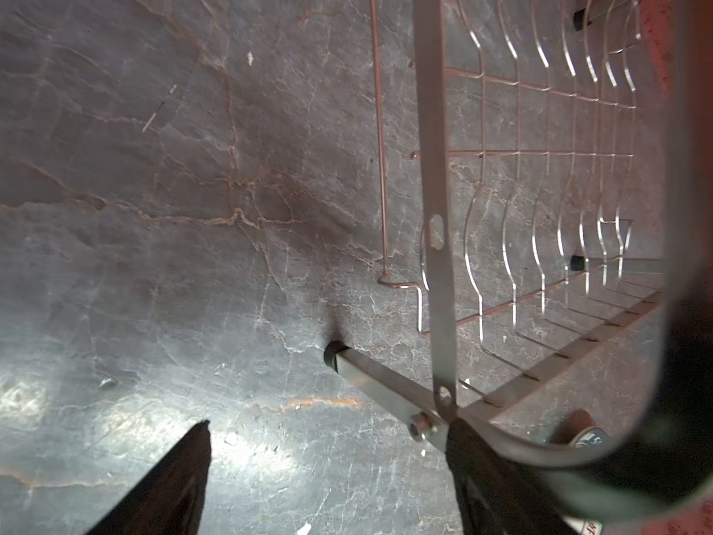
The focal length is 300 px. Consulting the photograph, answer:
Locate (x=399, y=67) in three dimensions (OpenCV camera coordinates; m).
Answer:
(0.027, -0.121, 0.199)

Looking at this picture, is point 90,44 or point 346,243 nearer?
point 90,44

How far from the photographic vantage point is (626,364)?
18.51 inches

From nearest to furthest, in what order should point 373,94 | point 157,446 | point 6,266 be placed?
point 6,266 → point 157,446 → point 373,94

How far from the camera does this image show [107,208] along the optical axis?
117mm

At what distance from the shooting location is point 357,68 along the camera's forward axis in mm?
181

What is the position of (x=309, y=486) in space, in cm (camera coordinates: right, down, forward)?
(-3.0, 12.5, 18.2)

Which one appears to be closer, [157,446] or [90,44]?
[90,44]

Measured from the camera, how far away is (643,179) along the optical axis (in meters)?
0.452

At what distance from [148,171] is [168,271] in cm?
4.2

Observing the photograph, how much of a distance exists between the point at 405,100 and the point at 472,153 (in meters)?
0.071

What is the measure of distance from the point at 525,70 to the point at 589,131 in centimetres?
13.3

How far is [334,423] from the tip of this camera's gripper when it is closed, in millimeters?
105

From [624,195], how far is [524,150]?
240 millimetres

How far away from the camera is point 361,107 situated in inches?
7.24

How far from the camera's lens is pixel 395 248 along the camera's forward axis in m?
0.208

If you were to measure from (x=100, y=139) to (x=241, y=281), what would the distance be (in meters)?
0.081

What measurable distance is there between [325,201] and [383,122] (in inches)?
2.55

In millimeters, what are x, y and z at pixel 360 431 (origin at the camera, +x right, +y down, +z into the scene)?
(2, 102, 202)

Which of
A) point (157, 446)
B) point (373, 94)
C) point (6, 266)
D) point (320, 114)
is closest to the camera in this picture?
point (6, 266)

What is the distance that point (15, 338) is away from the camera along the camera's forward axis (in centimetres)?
10.3

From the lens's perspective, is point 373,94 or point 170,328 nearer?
point 170,328

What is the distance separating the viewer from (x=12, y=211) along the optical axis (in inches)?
3.95

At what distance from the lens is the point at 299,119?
0.532ft

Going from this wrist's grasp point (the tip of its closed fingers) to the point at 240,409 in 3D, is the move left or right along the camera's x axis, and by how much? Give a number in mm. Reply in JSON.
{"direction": "left", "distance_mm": 52}

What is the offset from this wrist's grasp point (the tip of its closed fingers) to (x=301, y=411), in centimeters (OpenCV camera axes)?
(-2.4, 2.9, 8.1)

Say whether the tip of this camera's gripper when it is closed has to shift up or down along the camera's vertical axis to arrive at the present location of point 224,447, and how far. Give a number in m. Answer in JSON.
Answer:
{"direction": "down", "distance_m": 0.037}
